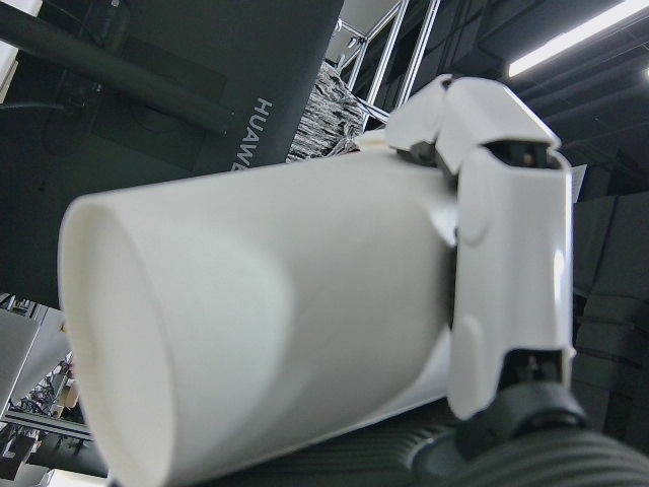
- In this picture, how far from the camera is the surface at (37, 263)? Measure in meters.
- Approximately 0.538 metres.
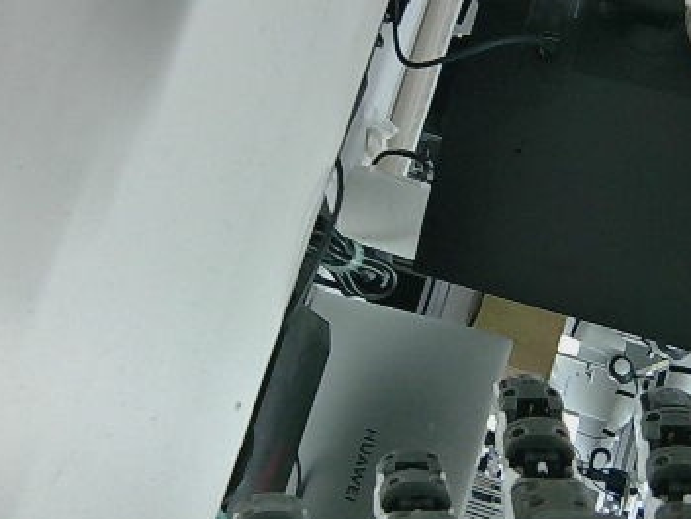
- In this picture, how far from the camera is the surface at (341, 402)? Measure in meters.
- Approximately 0.757 metres.
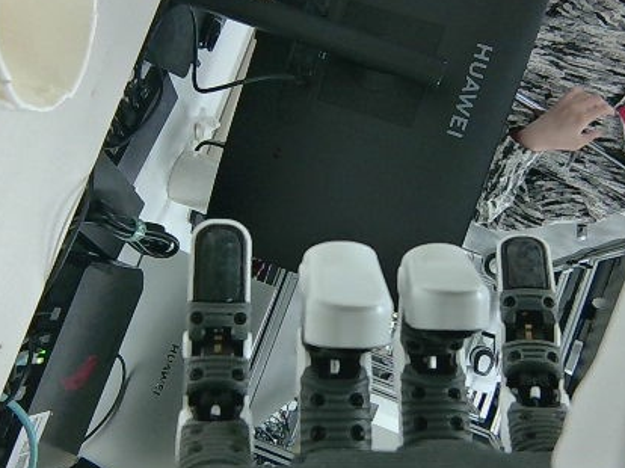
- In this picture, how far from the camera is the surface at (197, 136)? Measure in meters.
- Approximately 1.030 metres.
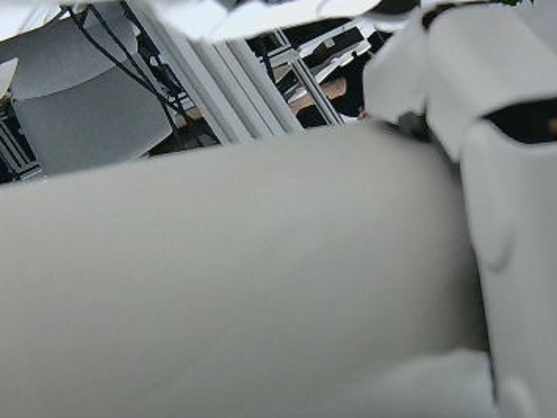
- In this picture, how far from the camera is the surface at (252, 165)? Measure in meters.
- Approximately 0.130 metres.
